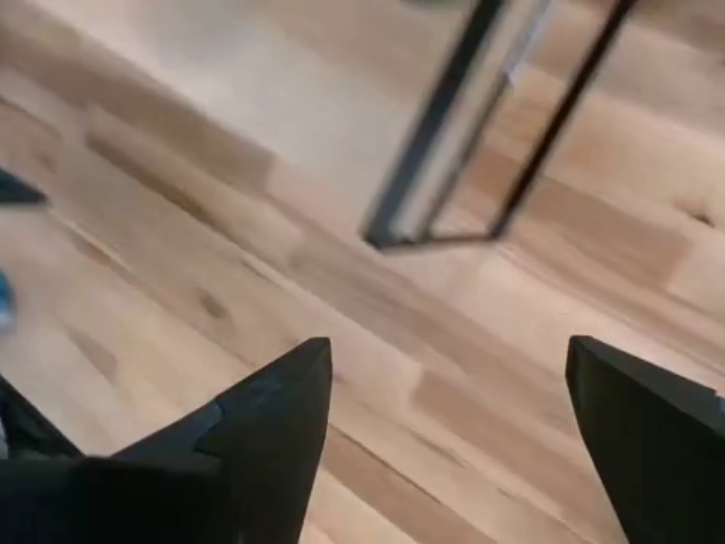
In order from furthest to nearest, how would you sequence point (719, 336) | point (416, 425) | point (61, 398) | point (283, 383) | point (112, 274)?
point (61, 398)
point (112, 274)
point (416, 425)
point (719, 336)
point (283, 383)

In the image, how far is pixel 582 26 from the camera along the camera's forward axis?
0.296m

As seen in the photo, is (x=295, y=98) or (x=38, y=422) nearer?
(x=295, y=98)

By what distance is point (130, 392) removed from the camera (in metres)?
0.529

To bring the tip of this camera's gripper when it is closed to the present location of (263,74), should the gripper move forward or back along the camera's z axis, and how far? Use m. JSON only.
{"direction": "forward", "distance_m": 0.131}

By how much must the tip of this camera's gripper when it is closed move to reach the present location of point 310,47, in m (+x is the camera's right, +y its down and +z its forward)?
(-0.044, -0.121, 0.118)

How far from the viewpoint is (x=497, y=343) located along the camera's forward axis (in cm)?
34.0

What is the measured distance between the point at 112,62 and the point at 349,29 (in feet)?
1.263

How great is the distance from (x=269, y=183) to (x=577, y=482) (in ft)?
1.082

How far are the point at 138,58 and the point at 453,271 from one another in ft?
0.764

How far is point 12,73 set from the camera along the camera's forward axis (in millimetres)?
577

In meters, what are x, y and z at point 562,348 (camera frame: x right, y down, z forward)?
(0.135, 0.051, 0.318)

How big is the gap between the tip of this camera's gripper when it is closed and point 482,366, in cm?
25.2

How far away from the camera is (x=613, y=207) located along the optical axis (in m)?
0.296

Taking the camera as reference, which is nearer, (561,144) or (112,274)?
(561,144)

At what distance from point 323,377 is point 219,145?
389 millimetres

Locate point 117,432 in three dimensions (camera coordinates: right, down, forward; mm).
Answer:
(-260, 171, 545)

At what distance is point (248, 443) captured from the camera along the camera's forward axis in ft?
0.214

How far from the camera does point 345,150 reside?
221 millimetres

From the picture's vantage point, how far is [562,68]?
304mm

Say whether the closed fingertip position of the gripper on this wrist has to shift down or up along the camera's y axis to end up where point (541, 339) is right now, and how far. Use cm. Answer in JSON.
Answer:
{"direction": "down", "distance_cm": 2.8}

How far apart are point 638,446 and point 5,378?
74.5 cm

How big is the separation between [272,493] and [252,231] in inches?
14.82

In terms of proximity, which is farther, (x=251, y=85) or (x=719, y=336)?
(x=719, y=336)

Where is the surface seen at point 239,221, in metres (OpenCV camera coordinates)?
(-0.106, -0.044, 0.442)

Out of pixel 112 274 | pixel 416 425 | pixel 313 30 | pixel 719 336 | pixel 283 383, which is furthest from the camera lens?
pixel 112 274

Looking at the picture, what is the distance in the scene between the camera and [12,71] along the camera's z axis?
57.7 centimetres
